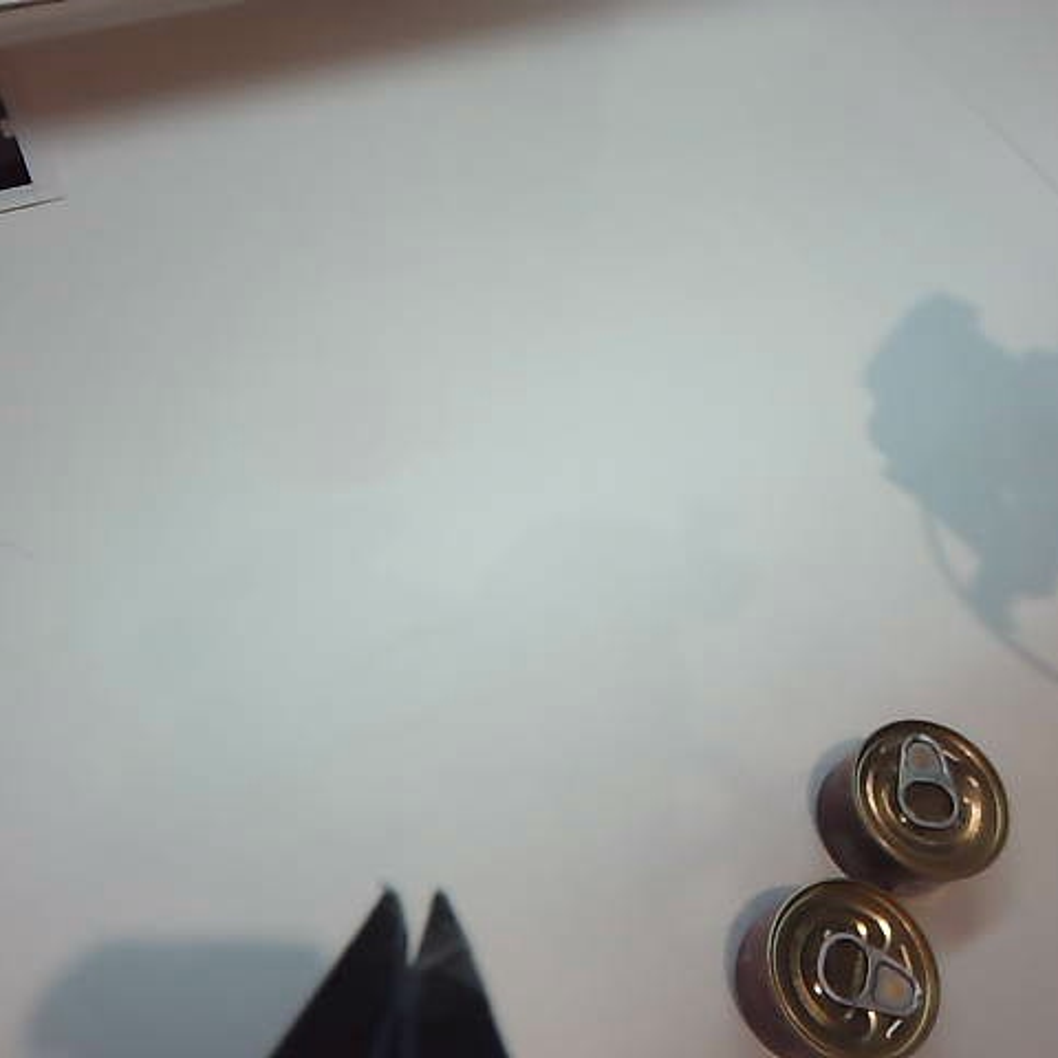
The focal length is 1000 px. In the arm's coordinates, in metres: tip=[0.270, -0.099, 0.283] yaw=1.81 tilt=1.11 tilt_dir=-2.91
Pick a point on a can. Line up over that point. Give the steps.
Can: pixel (836, 968)
Where the gripper would land: below the image
Gap right in the image ≈ 0.121 m
Gap up in the image ≈ 0.044 m
Image right, in the arm's axes = (cos(yaw), sin(yaw)) = (cos(1.81), sin(1.81)) = (-0.237, 0.972)
Image up, in the arm's axes = (-sin(yaw), cos(yaw)) = (-0.972, -0.237)
Move = gap right · image right + gap up · image up = 0.121 · (-0.237, 0.972) + 0.044 · (-0.972, -0.237) = (-0.071, 0.107) m
Goal = tip + move = (0.270, -0.099) + (-0.071, 0.107) = (0.199, 0.008) m
Distance to move = √((-0.071)² + 0.107²) = 0.128 m
Lined up before moving (within 0.02 m)? 0.128 ≥ 0.02, so no
